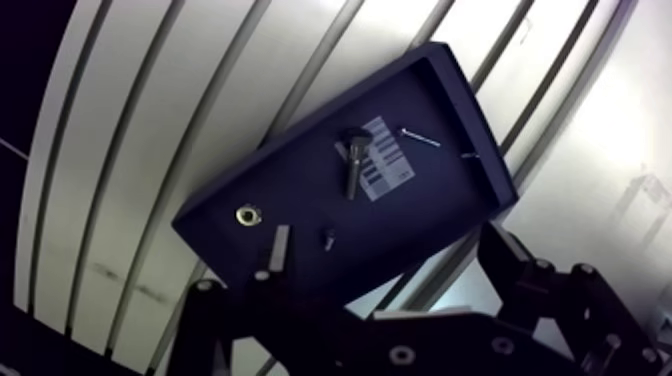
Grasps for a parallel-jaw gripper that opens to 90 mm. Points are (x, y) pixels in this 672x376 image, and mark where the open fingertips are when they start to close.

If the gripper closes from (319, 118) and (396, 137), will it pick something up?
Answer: No

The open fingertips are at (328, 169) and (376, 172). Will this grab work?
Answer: Yes

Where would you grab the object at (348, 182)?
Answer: [[330, 157], [376, 158]]

